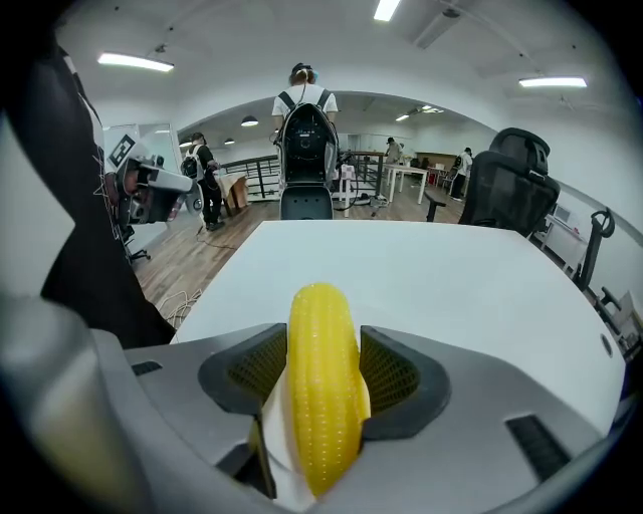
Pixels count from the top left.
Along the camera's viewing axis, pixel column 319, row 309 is 0.11 m out.
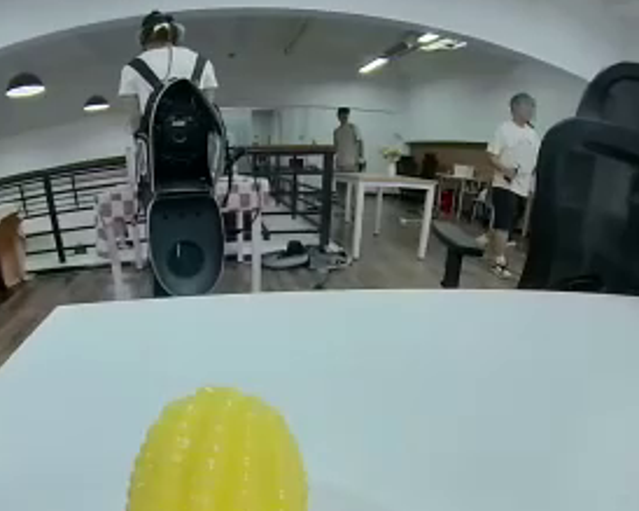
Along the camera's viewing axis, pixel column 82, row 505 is 0.10 m out.
